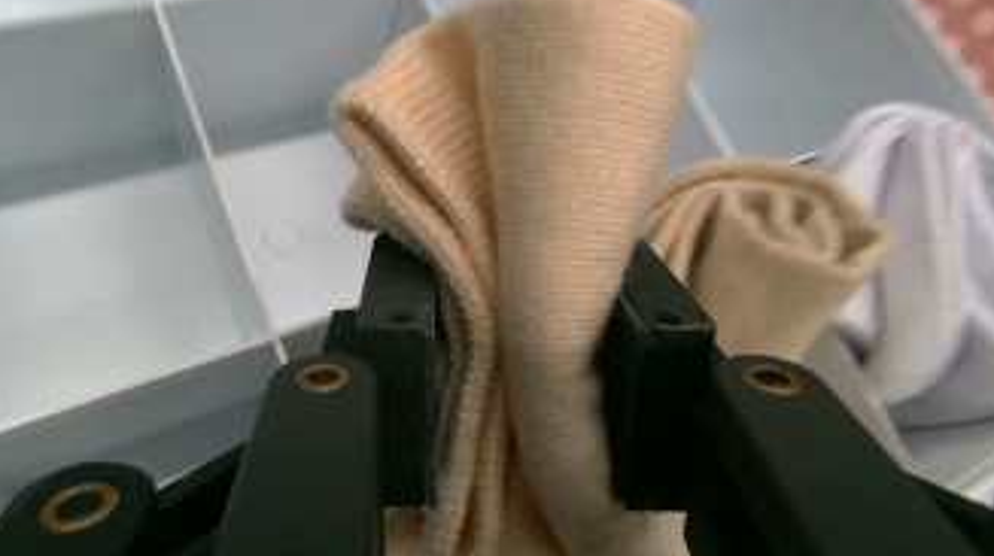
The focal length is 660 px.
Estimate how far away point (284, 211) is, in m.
0.191
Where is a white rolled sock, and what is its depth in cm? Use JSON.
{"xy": [949, 250], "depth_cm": 14.0}
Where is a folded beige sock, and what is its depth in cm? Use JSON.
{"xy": [524, 192], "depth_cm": 8.0}
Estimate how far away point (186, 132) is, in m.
0.156
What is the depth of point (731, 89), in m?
0.229
